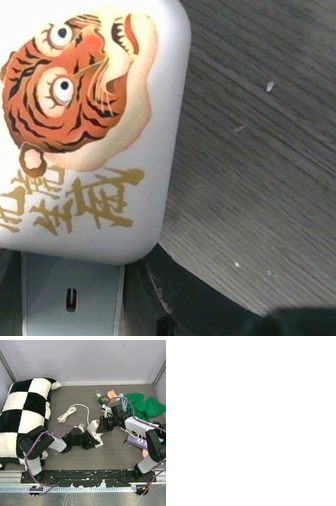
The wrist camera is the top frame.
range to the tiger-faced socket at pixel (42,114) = 8.5 cm
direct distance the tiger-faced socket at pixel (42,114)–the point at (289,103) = 10.0 cm
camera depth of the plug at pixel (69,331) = 12.2 cm
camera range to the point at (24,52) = 8.1 cm
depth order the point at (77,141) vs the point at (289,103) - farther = the point at (289,103)
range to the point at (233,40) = 16.6 cm
